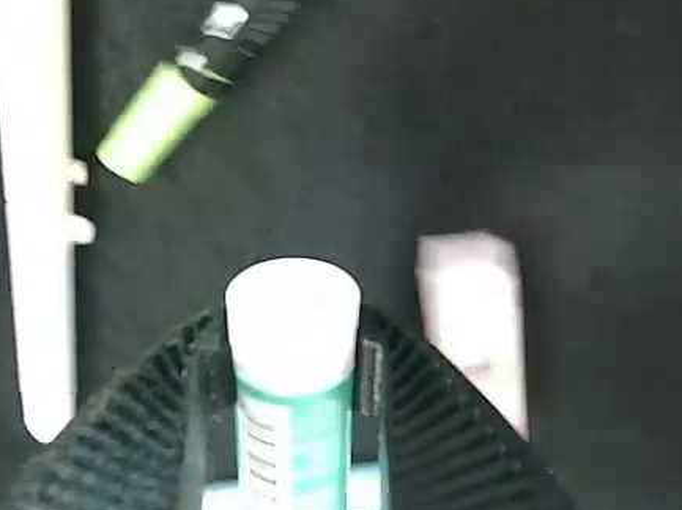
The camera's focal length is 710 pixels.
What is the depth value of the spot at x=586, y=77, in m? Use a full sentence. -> The range from the camera to the spot at x=586, y=77 is 0.140 m.
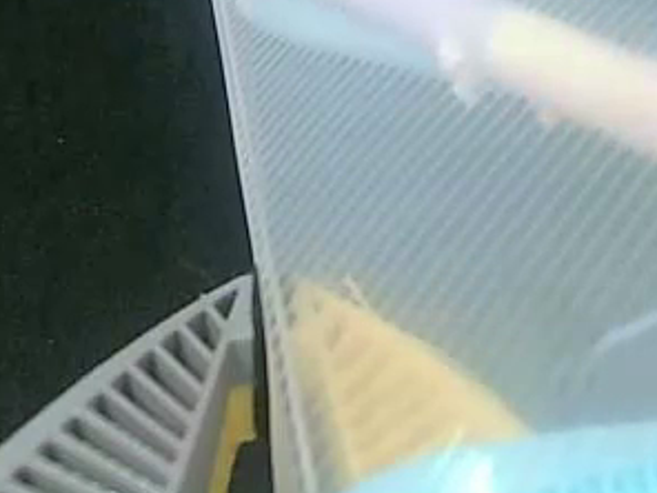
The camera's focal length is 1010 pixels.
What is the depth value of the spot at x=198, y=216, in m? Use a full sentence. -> The range from the camera to the spot at x=198, y=216 is 0.229 m.
